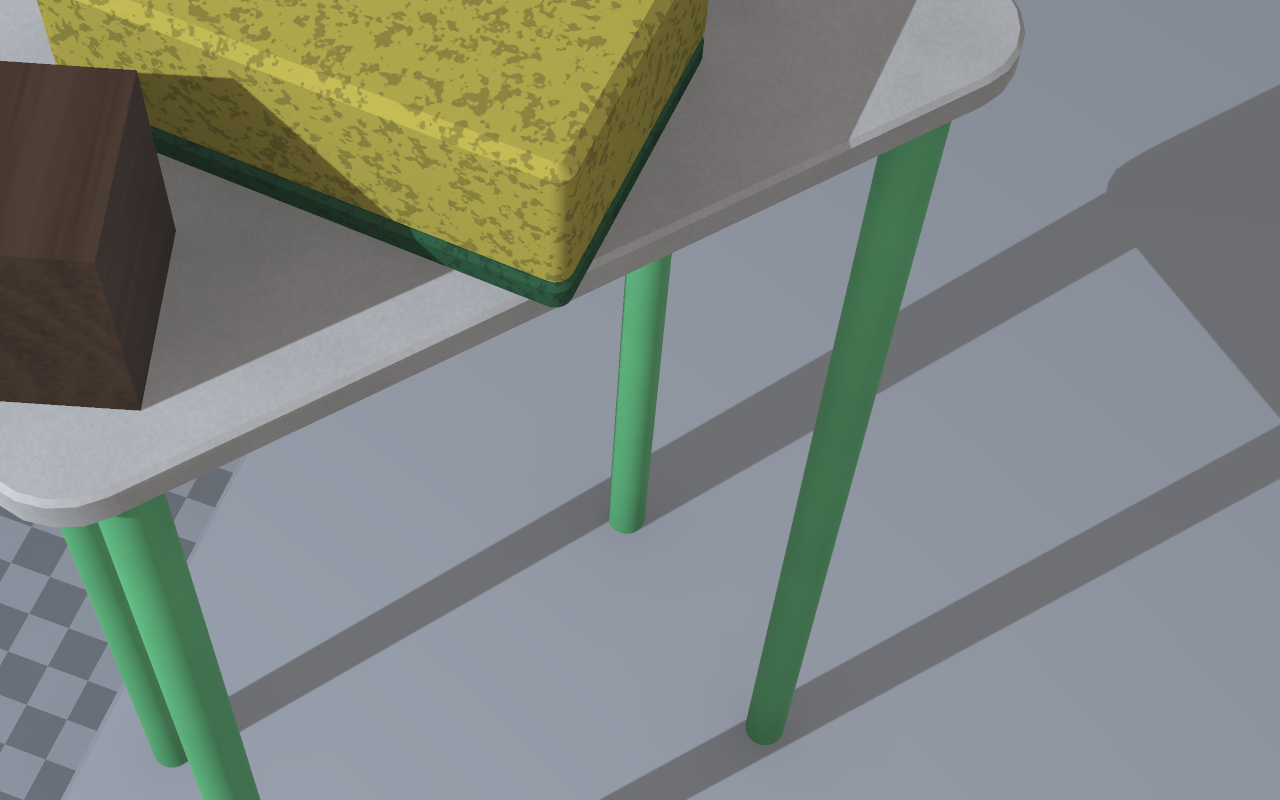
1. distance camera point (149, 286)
31.7 cm
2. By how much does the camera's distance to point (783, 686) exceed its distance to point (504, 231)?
26.4 cm
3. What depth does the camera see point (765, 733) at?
60.8 cm
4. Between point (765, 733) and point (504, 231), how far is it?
32.1 cm
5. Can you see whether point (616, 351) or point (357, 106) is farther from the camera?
point (616, 351)
